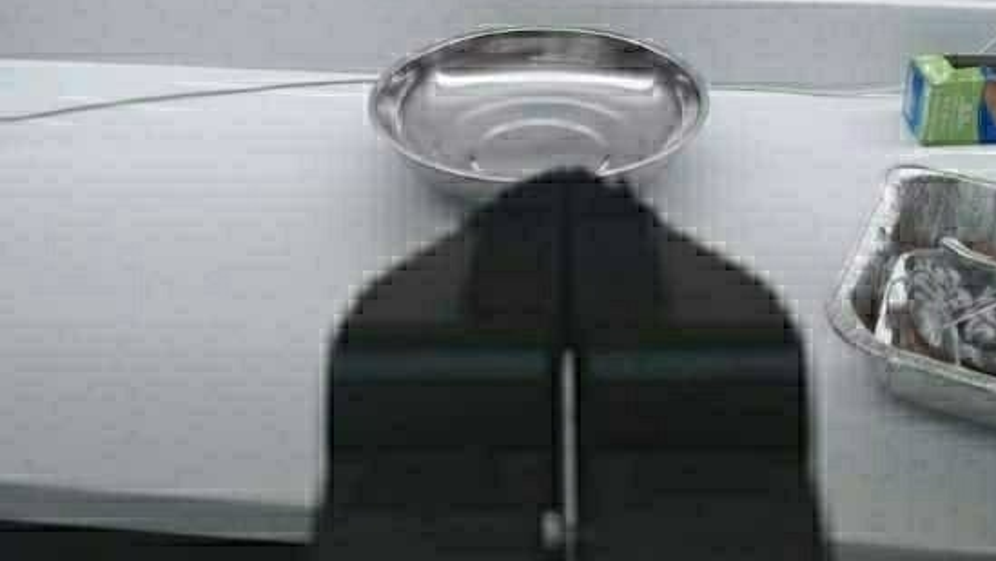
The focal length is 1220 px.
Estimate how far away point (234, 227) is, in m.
0.902
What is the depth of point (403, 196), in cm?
94.1
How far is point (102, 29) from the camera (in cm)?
112.0
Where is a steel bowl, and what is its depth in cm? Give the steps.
Location: (539, 104)
Edges: (381, 131), (697, 78)
Size in the image = sqrt((697 - 381)^2 + (131 - 78)^2) = 320 px
True size ≈ 26.2 cm
Depth = focal length * true size / size in the image = 1220 * 26.2 / 320 = 99.9 cm
